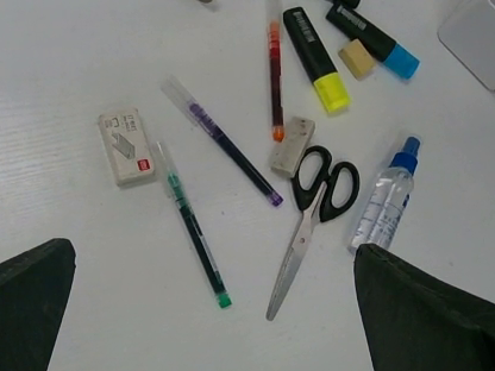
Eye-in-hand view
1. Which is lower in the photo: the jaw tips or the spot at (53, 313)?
The spot at (53, 313).
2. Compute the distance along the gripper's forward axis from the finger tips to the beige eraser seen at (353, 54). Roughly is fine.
307 millimetres.
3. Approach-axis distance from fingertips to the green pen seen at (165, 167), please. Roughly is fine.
174 millimetres.
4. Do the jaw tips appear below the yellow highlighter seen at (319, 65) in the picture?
Yes.
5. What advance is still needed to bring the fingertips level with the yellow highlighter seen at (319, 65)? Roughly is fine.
282 millimetres.
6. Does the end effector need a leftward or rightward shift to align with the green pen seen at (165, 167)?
Left.
